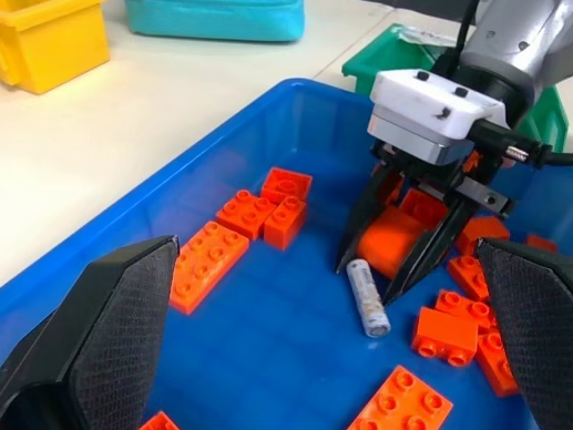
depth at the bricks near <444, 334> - 220 millimetres
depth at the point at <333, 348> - 227 millimetres
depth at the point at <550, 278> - 74 millimetres
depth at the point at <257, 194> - 314 millimetres
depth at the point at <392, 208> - 280 millimetres
